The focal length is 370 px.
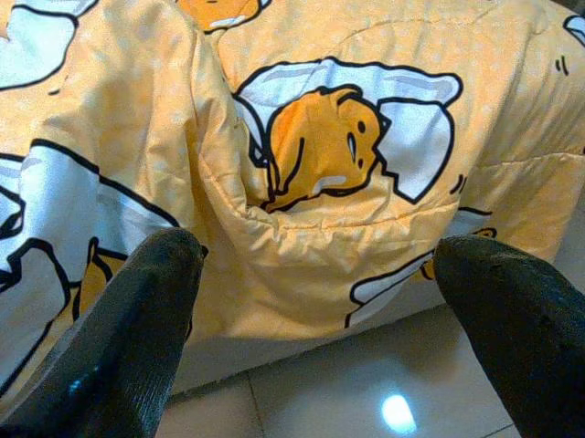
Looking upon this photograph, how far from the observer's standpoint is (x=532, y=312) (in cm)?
6.7

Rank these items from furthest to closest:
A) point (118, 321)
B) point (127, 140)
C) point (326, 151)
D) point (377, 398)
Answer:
point (377, 398) → point (326, 151) → point (127, 140) → point (118, 321)

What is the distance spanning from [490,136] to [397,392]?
531 millimetres

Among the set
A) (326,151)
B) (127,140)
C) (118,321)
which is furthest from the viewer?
(326,151)

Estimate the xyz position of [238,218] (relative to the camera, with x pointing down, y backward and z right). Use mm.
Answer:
(1, -343, -49)

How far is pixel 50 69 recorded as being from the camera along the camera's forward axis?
345mm

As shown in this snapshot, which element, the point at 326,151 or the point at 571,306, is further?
the point at 326,151

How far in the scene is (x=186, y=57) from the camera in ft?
1.133

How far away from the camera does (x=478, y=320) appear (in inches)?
3.35

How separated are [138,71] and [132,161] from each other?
0.088m

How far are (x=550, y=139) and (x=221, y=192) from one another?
1.533 feet

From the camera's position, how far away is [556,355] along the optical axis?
0.063m

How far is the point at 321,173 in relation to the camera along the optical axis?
0.400m

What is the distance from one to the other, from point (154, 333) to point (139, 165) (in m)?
0.285

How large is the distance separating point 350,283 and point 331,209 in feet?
0.315

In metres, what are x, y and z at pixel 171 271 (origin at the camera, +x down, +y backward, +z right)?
(0.012, -0.080, -0.026)

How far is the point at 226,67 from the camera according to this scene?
397 millimetres

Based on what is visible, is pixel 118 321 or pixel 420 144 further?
pixel 420 144

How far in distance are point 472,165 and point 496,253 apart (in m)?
0.400

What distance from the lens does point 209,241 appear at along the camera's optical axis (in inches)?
15.51

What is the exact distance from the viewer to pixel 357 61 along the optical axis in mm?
416

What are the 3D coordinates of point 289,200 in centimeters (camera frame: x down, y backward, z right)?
(-1.9, -40.0, -0.2)

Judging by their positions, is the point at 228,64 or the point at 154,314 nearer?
the point at 154,314
